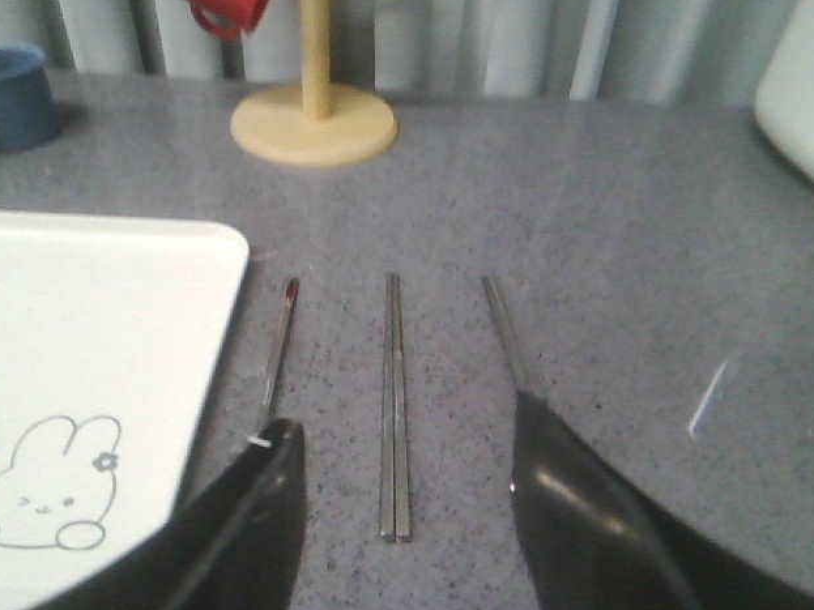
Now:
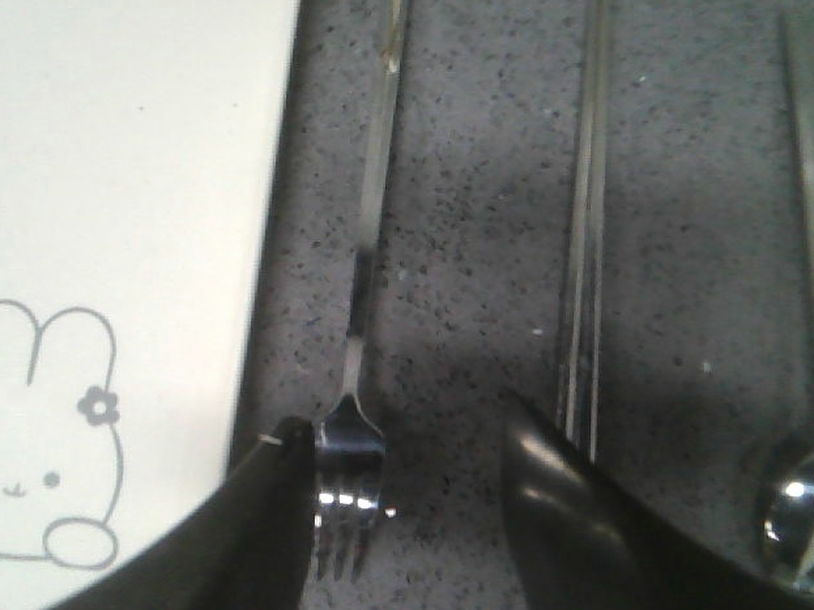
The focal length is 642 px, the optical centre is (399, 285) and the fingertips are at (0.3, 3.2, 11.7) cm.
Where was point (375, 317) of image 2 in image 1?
[276, 410]
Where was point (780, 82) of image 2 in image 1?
[486, 301]
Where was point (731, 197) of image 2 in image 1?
[469, 346]
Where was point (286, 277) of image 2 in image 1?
[225, 395]
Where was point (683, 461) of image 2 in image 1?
[462, 463]
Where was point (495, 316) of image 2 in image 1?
[346, 404]
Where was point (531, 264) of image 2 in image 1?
[365, 380]
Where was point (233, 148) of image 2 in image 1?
[200, 342]
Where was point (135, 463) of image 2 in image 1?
[123, 488]
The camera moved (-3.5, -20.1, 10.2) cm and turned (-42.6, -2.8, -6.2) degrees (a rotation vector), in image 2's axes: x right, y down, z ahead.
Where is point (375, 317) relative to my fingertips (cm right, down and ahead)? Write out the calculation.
Match in image 1: (276, 410)
Lens distortion: small
Without the rotation = (276, 410) rotated by (42.6, 2.8, 6.2) degrees = (308, -124)
Shift in y = -124 - 317 = -441 px
Pixels from centre = -124 - 285 = -409 px
Depth = (focal length * move down - pixels from centre * move ahead) / shift = (642 * (-20.1) - (-409) * 10.2) / (-441) = (-12904.2 - (-4171.8)) / (-441) = -8732.4 / (-441) = 19.8 cm
Right of the camera = (x - centre x) * depth / focal length = (375 - 399) * 19.8 / 642 = -0.7 cm
Down from the camera = (y - centre y) * depth / focal length = (317 - 285) * 19.8 / 642 = 1.0 cm
From the fingertips = (right, down, depth) - fingertips = (-0.7, 1.0, 19.8) - (0.3, 3.2, 11.7) = (-1.0, -2.2, 8.1) cm
Between the fingers? no
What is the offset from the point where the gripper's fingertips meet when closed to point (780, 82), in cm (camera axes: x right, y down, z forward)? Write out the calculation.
Match in image 1: (486, 301)
Lens distortion: small
Without the rotation = (486, 301) rotated by (42.6, 2.8, 6.2) degrees = (583, -261)
Shift in y = -261 - 82 = -343 px
Pixels from centre = -261 - 285 = -546 px
Depth = (focal length * move down - pixels from centre * move ahead) / shift = (642 * (-20.1) - (-546) * 10.2) / (-343) = (-12904.2 - (-5569.2)) / (-343) = -7335 / (-343) = 21.4 cm
Right of the camera = (x - centre x) * depth / focal length = (780 - 399) * 21.4 / 642 = 12.7 cm
Down from the camera = (y - centre y) * depth / focal length = (82 - 285) * 21.4 / 642 = -6.8 cm
From the fingertips = (right, down, depth) - fingertips = (12.7, -6.8, 21.4) - (0.3, 3.2, 11.7) = (12.4, -10.0, 9.7) cm
Between the fingers? no
